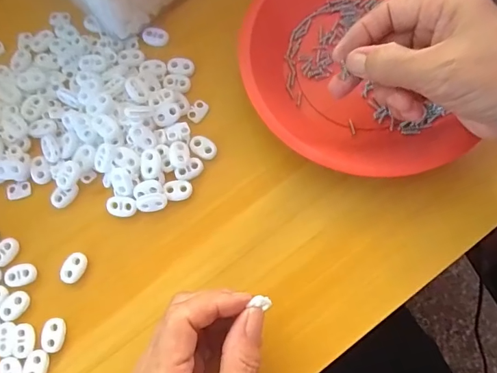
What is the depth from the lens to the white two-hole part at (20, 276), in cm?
29.5
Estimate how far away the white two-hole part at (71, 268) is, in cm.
29.7
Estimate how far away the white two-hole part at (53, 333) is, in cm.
28.5
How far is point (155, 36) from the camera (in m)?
0.340
